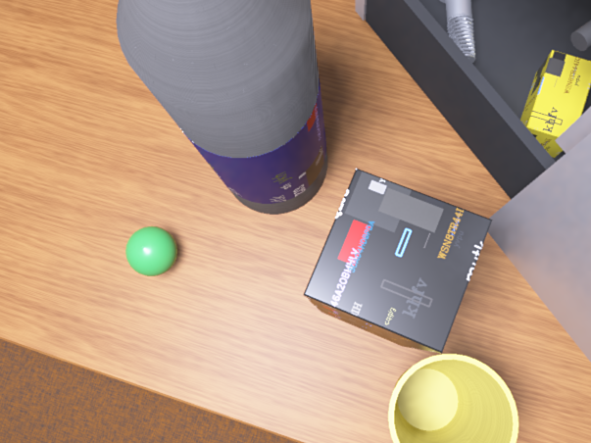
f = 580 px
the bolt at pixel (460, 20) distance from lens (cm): 45.2
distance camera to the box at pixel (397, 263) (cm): 26.9
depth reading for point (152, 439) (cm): 111.9
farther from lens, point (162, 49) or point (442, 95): point (442, 95)
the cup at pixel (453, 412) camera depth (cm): 43.4
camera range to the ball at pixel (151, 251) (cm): 44.2
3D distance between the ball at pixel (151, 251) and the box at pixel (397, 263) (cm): 23.3
